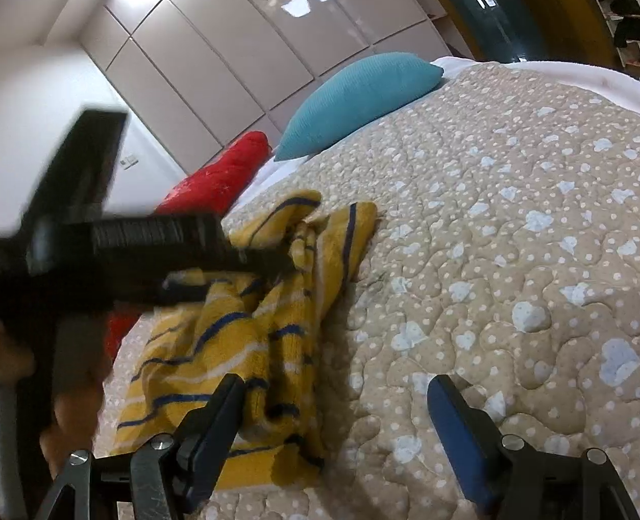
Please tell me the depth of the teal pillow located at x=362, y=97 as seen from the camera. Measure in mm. About 613 mm.
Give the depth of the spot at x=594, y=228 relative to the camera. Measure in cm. About 11 cm.
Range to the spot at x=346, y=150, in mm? About 485 mm.
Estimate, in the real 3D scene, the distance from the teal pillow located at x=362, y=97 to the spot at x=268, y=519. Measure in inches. About 28 in.
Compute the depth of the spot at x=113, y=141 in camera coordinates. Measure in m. About 0.12 m.
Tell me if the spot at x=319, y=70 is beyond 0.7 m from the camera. Yes.
